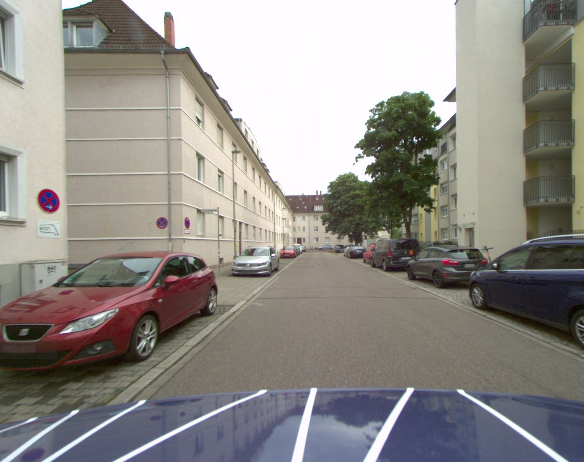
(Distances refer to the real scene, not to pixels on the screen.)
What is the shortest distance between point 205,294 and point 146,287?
1721mm

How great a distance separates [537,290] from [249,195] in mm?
24895

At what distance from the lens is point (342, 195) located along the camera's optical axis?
6153cm

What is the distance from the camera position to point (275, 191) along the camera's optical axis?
44.8 metres

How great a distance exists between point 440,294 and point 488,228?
317 inches

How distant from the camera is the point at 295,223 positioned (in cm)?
7967

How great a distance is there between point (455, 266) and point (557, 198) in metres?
12.2

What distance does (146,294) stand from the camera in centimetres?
426

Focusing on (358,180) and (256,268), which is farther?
(358,180)

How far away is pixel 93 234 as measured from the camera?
46.3 ft

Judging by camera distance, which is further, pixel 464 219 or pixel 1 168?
pixel 464 219

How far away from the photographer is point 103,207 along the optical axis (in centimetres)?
1406

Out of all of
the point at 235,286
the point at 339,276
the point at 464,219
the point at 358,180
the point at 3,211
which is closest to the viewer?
the point at 3,211

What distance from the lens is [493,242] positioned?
14488mm

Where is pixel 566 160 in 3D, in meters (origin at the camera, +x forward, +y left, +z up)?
(14.87, -15.24, 3.89)

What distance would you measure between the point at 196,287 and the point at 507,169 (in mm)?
16679

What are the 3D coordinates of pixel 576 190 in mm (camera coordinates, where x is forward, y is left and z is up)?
(13027, -13986, 2007)

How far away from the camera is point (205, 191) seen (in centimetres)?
1673

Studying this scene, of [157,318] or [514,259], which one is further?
[514,259]

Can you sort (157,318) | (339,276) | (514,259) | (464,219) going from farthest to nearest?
1. (464,219)
2. (339,276)
3. (514,259)
4. (157,318)

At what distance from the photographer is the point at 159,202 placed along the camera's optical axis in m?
13.9

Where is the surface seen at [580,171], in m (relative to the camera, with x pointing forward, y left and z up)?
(12.88, -13.97, 2.86)

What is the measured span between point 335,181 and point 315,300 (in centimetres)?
5772
